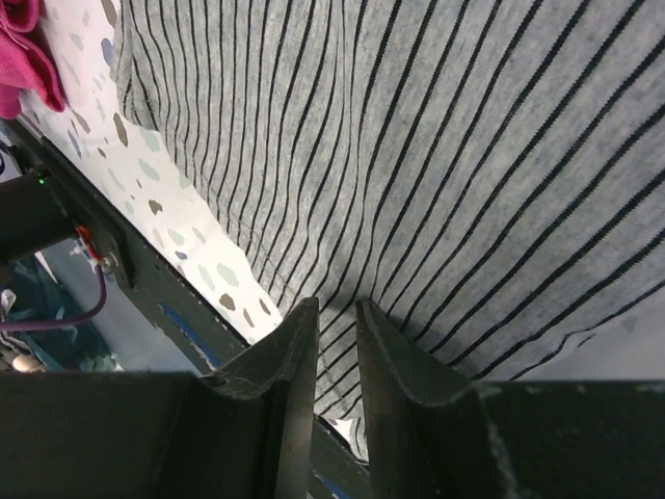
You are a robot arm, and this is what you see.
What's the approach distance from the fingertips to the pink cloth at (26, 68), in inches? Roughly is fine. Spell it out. Six inches.
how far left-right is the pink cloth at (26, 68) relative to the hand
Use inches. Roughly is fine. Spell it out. Left: seven inches.
